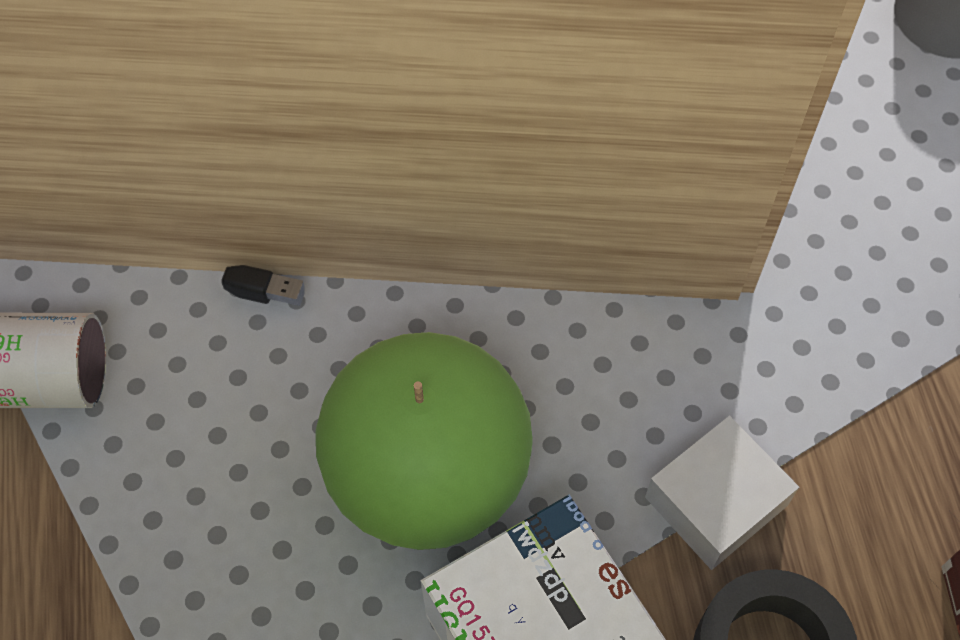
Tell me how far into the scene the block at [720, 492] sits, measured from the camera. Approx. 417 millimeters.
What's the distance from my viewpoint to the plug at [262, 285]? Approx. 463 millimeters.
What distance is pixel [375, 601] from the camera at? Approx. 420 millimeters.
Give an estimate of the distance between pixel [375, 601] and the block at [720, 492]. Approx. 119 millimeters.
